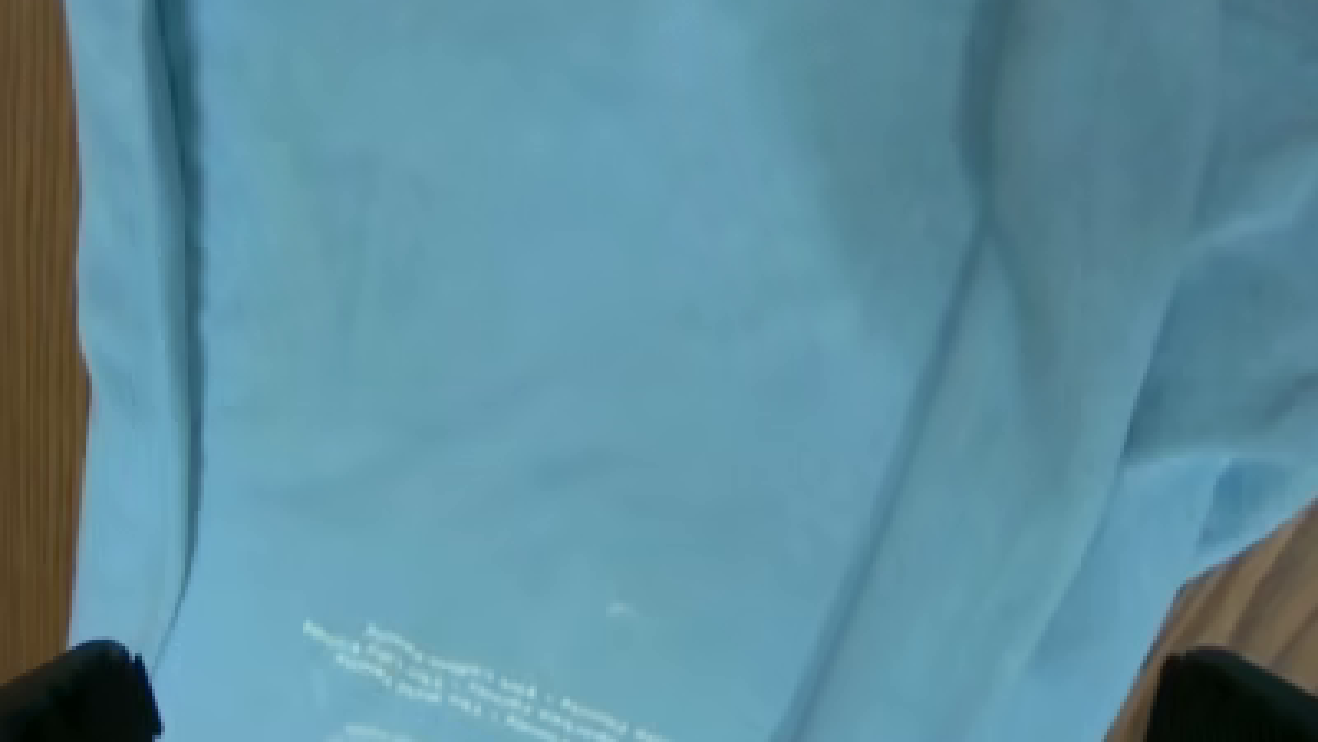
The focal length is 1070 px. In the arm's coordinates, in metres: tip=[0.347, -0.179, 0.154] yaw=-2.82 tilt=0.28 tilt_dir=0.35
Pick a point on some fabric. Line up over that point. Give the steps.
Fabric: pixel (779, 262)
Spot straight below the gripper: (854, 168)
Error right in the image ≈ -0.015 m
Error up in the image ≈ -0.024 m
Image right, in the arm's axes = (cos(yaw), sin(yaw)) = (cos(-2.82), sin(-2.82)) = (-0.949, -0.316)
Image up, in the arm's axes = (-sin(yaw), cos(yaw)) = (0.316, -0.949)
Move = error right × image right + error up × image up = -0.015 × (-0.949, -0.316) + (-0.024) × (0.316, -0.949) = (0.007, 0.028) m
New position = tip + move = (0.347, -0.179) + (0.007, 0.028) = (0.354, -0.151) m
Length of the move = √(0.007² + 0.028²) = 0.029 m
Lined up already (within 0.02 m)? 0.029 ≥ 0.02, so no
